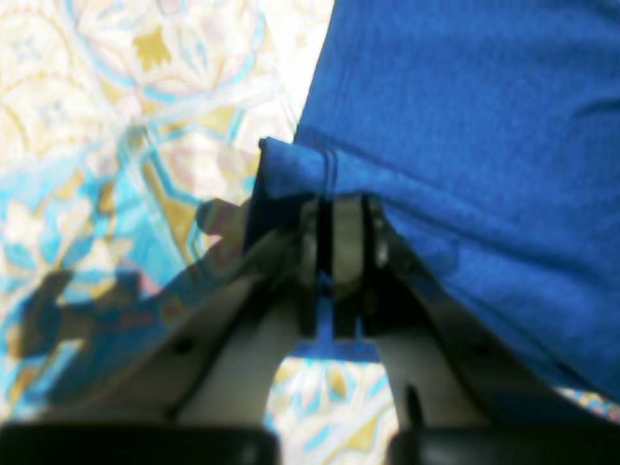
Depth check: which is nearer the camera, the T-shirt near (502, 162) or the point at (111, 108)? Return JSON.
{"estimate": "point at (111, 108)"}

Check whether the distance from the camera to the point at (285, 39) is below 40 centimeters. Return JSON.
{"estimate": true}

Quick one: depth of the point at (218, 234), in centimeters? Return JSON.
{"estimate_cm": 17.2}

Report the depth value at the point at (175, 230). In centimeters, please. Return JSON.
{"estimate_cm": 16.8}

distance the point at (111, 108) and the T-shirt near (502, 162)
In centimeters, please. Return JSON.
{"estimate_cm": 22.0}

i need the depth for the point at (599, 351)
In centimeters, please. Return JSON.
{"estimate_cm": 21.4}

